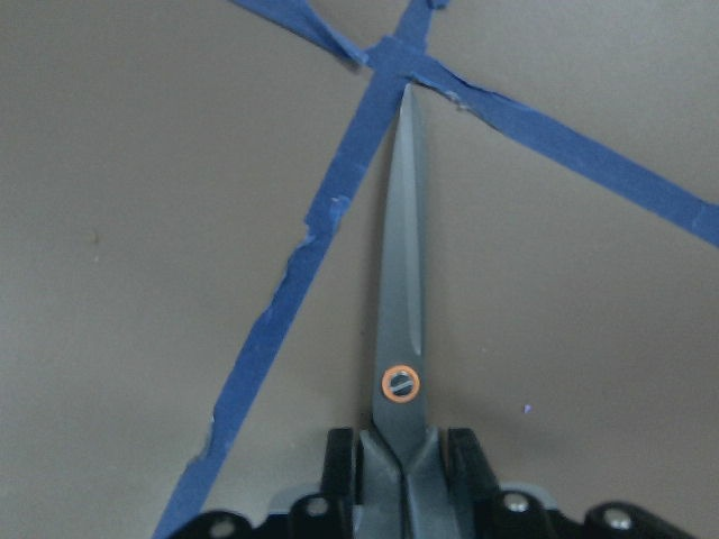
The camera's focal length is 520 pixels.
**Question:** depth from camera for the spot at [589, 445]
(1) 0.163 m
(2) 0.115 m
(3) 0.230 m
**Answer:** (1)

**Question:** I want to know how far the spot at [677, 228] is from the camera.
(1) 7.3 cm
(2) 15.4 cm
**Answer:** (2)

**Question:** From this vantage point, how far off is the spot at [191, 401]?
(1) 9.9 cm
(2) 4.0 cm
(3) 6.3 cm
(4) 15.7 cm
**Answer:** (4)

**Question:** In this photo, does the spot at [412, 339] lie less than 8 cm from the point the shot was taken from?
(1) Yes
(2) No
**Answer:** (2)

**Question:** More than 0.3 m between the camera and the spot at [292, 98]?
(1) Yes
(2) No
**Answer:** (2)

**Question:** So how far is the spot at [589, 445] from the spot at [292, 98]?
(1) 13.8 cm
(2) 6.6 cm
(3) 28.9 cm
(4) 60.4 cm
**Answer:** (1)

